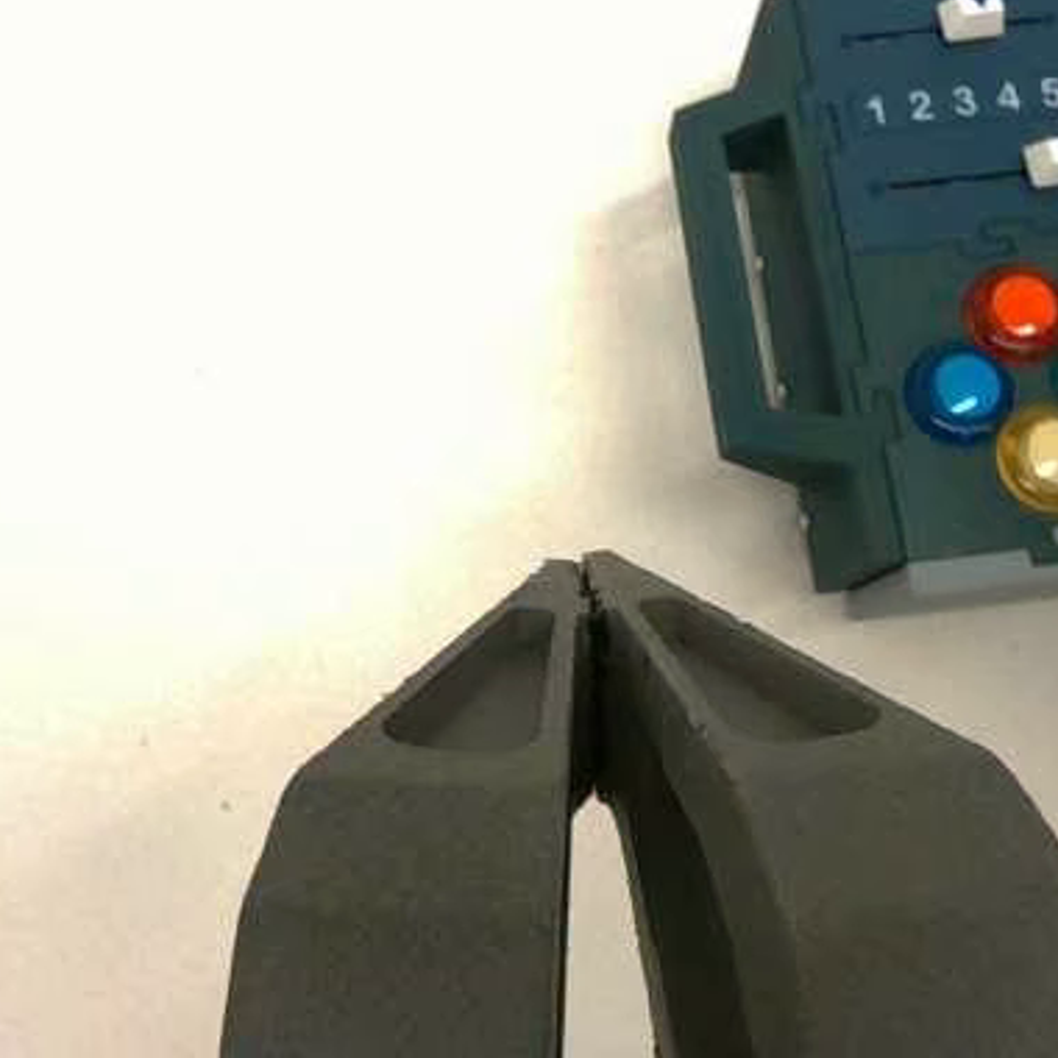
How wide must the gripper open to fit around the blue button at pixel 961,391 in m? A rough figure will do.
0.03 m
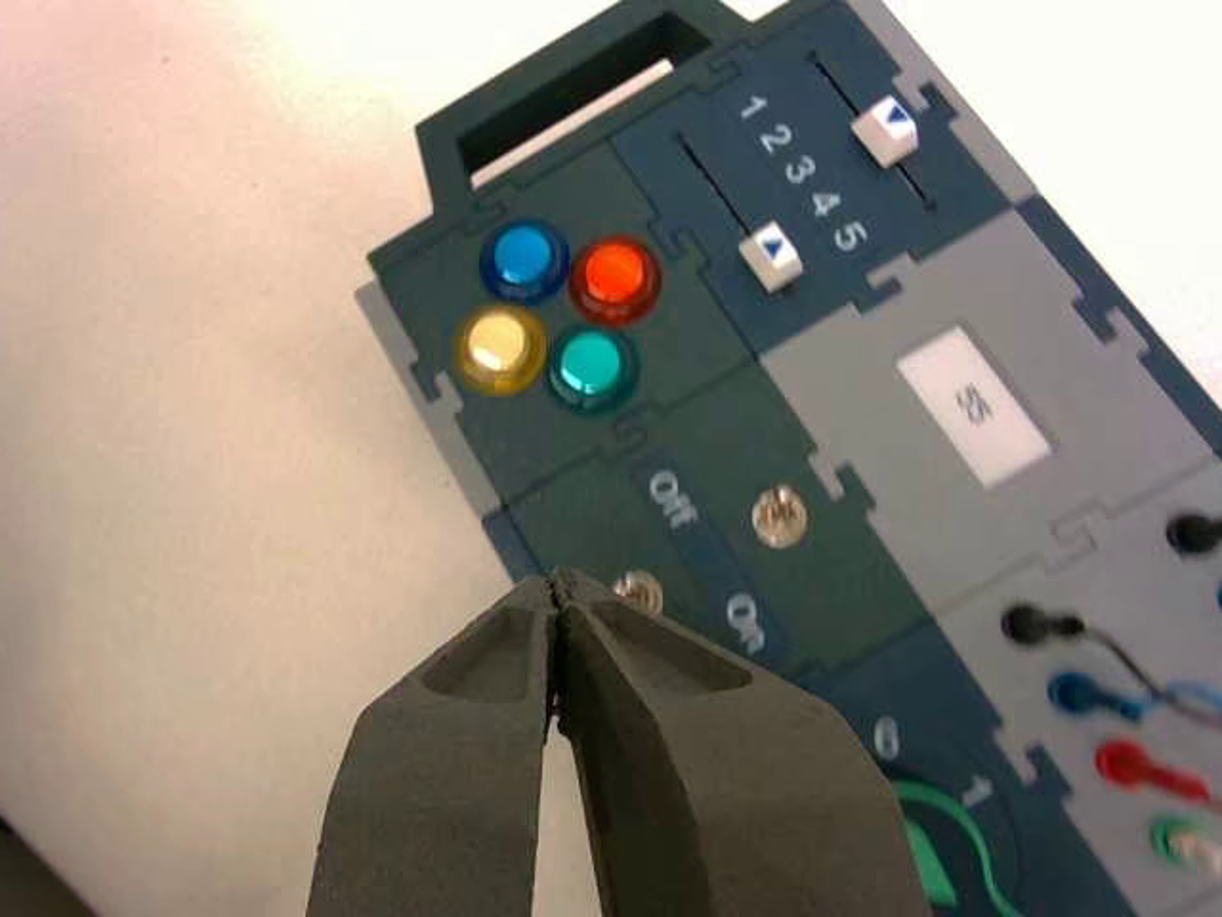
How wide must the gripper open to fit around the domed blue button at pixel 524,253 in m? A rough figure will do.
0.03 m
